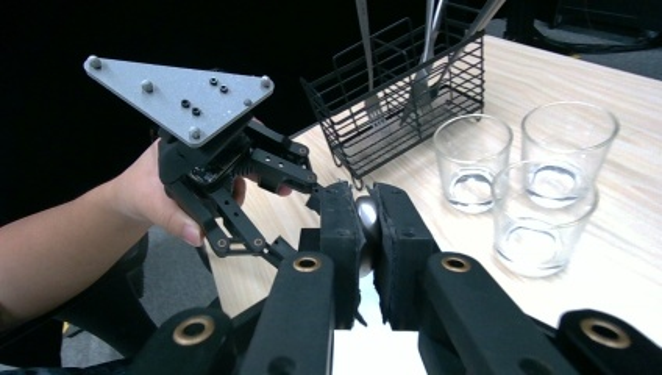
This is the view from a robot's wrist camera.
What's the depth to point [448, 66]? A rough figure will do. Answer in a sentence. The depth is 17 inches.
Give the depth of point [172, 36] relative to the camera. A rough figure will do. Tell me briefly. About 29 inches.
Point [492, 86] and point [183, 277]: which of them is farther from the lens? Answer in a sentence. Point [183, 277] is further away.
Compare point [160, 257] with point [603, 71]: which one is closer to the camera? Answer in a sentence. Point [603, 71] is closer to the camera.
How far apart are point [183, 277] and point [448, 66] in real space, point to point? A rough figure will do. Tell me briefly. Best guess: 50 inches.
